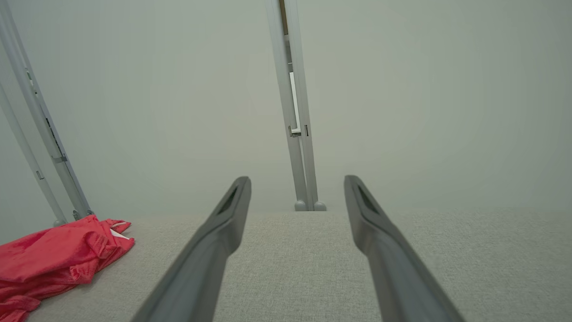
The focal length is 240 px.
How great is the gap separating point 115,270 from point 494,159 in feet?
3.039

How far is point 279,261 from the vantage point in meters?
0.351

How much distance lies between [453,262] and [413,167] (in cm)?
43.8

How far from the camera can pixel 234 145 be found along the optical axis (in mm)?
811

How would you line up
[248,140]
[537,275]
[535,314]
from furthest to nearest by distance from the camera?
[248,140]
[537,275]
[535,314]

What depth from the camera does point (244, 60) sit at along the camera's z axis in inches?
28.11

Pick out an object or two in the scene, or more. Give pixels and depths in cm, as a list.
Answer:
- garment (45, 260): 34.9 cm

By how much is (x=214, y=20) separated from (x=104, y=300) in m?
0.717

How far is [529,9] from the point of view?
1.709 ft

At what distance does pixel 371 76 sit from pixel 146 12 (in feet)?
2.338

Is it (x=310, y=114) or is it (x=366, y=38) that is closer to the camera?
(x=366, y=38)

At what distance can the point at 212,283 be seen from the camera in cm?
6.8

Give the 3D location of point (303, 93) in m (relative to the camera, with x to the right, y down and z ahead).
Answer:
(0.052, -0.199, 0.701)

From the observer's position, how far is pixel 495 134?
0.621 meters

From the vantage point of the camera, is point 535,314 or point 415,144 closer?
point 535,314

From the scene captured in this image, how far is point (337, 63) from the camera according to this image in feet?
2.148

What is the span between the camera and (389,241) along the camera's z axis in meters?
0.074

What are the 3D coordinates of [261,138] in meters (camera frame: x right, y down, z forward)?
(-0.081, -0.073, 0.783)
